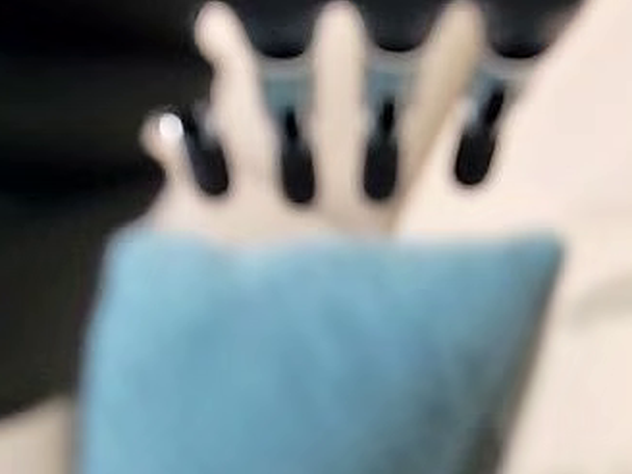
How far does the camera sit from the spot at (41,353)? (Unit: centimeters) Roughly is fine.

8 cm

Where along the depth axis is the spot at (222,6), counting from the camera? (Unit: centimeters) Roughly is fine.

8 cm

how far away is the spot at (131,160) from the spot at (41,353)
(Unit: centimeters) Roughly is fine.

3 cm

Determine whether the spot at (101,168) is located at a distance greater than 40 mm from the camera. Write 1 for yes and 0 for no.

1

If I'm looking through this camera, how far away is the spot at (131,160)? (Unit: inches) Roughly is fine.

3 in

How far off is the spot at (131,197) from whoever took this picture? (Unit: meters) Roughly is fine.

0.07 m

